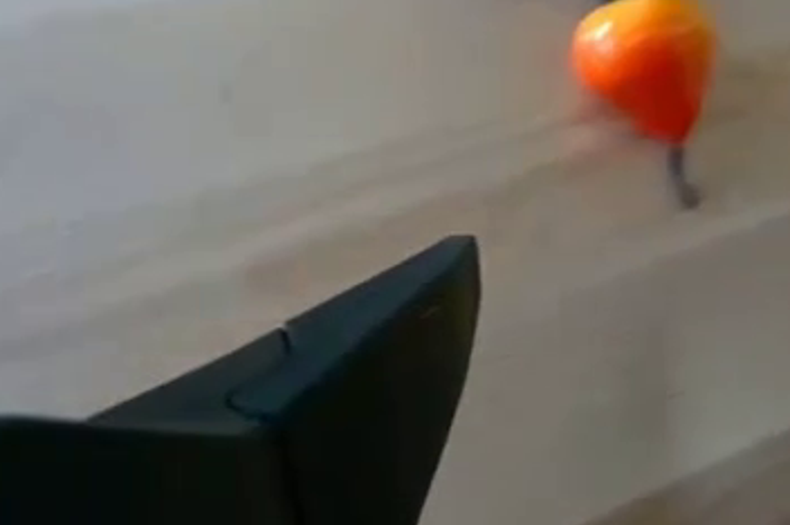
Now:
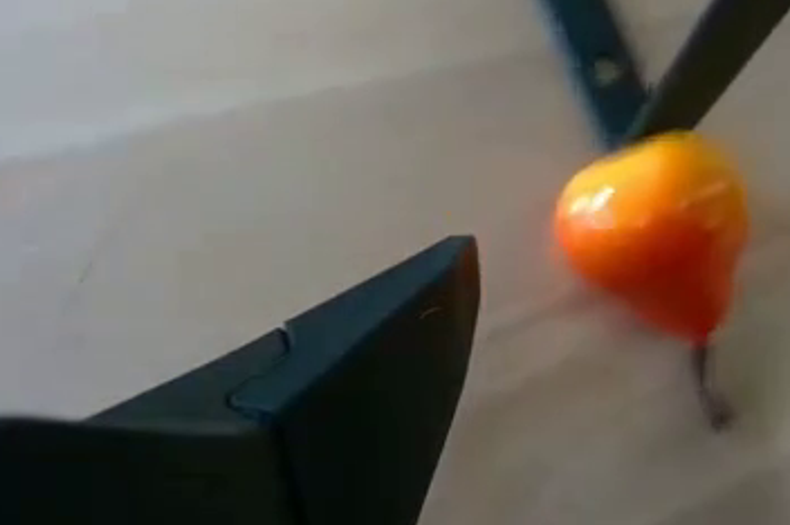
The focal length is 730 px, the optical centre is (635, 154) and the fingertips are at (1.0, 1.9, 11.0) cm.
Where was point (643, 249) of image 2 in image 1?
[634, 67]
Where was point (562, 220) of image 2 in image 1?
[575, 48]
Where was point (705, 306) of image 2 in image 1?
[682, 111]
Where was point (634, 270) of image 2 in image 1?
[627, 81]
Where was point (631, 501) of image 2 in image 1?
[622, 251]
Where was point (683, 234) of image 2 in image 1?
[663, 59]
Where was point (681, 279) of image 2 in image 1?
[662, 91]
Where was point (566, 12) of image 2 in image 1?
out of view
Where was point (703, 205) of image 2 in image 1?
[678, 36]
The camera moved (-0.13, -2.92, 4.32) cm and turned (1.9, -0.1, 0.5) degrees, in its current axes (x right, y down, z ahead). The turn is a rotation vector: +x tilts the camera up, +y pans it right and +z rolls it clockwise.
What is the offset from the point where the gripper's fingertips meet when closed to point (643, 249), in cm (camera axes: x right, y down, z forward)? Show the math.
Same point in image 1: (634, 67)
Lens distortion: small
Corrected for the turn = (634, 67) rotated by (-1.9, 0.1, -0.5) degrees = (635, 91)
Parallax in y = 91 − 249 = -158 px
Pixels from centre = 91 − 154 = -63 px
Depth = (focal length × move down − pixels from centre × move ahead) / parallax = (730 × (-2.92) − (-63) × 4.32) / (-158) = (-2131.6 − (-272.16)) / (-158) = -1859.44 / (-158) = 11.8 cm
Right of the camera = (x − centre x) × depth / focal length = (643 − 635) × 11.8 / 730 = 0.1 cm
Down from the camera = (y − centre y) × depth / focal length = (249 − 154) × 11.8 / 730 = 1.5 cm
Offset = (right, down, depth) − fingertips = (0.1, 1.5, 11.8) − (1.0, 1.9, 11.0) = (-0.9, -0.4, 0.8) cm
Would the fingertips close on that exact spot? maybe
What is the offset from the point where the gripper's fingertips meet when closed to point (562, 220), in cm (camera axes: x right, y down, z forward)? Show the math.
Same point in image 1: (575, 48)
Lens distortion: small
Corrected for the turn = (575, 48) rotated by (-1.9, 0.1, -0.5) degrees = (576, 73)
Parallax in y = 73 − 220 = -147 px
Pixels from centre = 73 − 154 = -81 px
Depth = (focal length × move down − pixels from centre × move ahead) / parallax = (730 × (-2.92) − (-81) × 4.32) / (-147) = (-2131.6 − (-349.92)) / (-147) = -1781.68 / (-147) = 12.1 cm
Right of the camera = (x − centre x) × depth / focal length = (562 − 635) × 12.1 / 730 = -1.2 cm
Down from the camera = (y − centre y) × depth / focal length = (220 − 154) × 12.1 / 730 = 1.1 cm
Offset = (right, down, depth) − fingertips = (-1.2, 1.1, 12.1) − (1.0, 1.9, 11.0) = (-2.2, -0.8, 1.1) cm
Would the fingertips close on that exact spot? maybe
